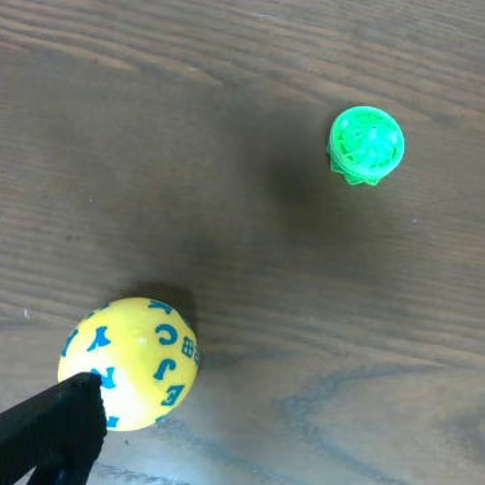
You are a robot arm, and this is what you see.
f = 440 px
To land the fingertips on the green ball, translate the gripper 3.9 cm to the right, 0.4 cm up and 21.9 cm forward.
